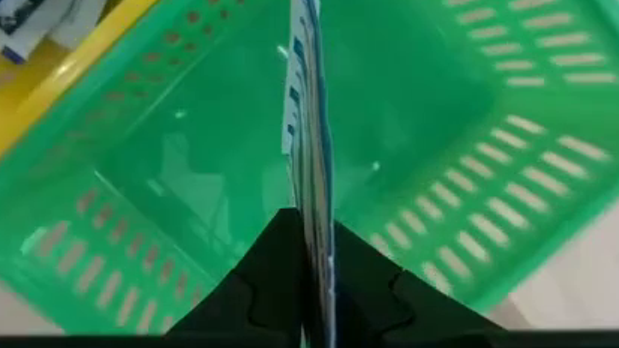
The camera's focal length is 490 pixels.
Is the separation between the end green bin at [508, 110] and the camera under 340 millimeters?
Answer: Yes.
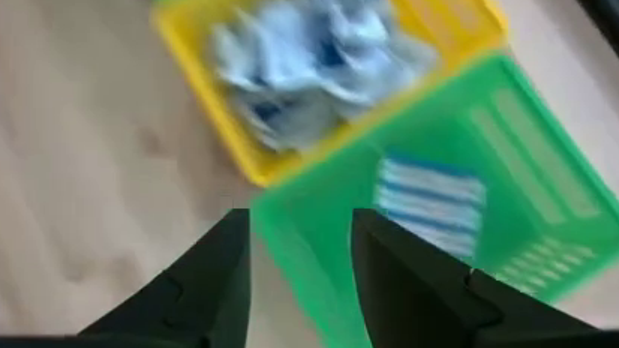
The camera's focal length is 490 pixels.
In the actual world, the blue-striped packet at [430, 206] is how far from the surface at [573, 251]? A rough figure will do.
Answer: Roughly 74 millimeters in a straight line.
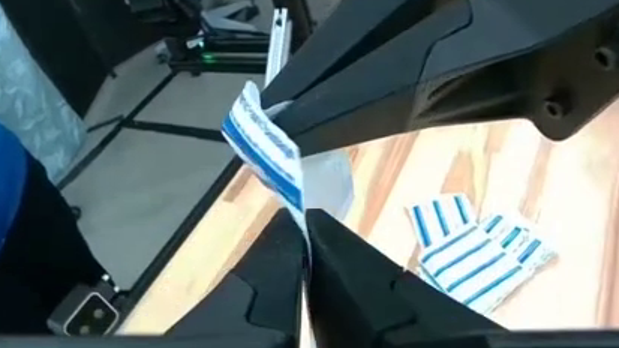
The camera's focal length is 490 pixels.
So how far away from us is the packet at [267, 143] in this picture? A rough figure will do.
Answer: It's 94 millimeters away.
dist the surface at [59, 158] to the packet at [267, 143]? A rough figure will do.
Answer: approx 2586 millimeters
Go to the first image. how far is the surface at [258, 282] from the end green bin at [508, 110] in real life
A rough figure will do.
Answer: Roughly 134 millimeters in a straight line.
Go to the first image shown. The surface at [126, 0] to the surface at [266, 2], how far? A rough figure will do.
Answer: Just about 65 millimeters.
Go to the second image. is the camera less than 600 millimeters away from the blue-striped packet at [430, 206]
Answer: Yes.
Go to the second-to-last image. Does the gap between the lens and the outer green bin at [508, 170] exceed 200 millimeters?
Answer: Yes.
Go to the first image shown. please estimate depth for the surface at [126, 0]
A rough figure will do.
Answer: About 98 millimeters.
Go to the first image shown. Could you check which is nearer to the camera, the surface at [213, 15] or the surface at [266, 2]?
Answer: The surface at [213, 15] is nearer.
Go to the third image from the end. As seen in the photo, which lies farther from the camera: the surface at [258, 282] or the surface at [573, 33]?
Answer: Probably the surface at [573, 33].
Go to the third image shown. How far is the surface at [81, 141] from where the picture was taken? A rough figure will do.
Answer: It's 2525 millimeters away.
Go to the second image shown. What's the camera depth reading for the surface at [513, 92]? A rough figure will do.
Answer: About 253 millimeters from the camera.
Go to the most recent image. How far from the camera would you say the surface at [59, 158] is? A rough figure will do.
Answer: Estimated at 2352 millimeters.
